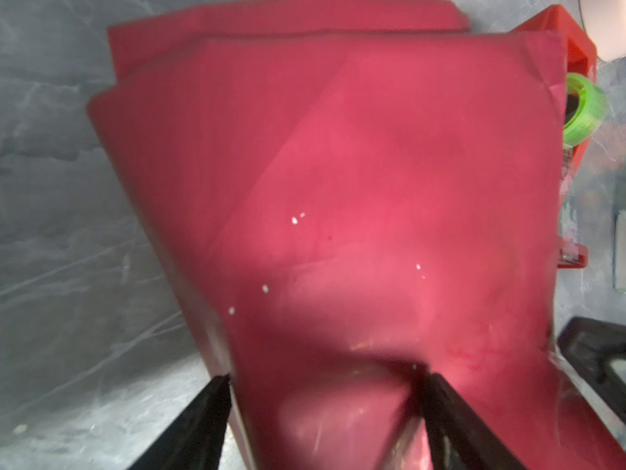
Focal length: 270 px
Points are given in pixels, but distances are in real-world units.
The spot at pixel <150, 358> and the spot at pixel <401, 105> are 5 in apart.
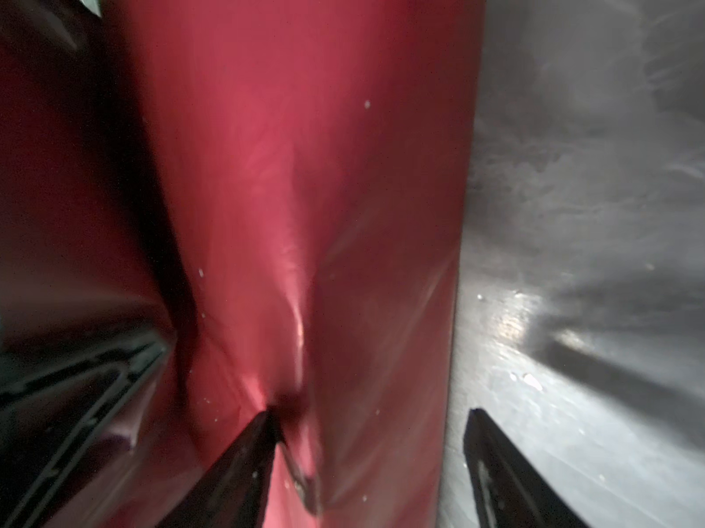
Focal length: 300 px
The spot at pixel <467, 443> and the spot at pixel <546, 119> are 4 in apart.
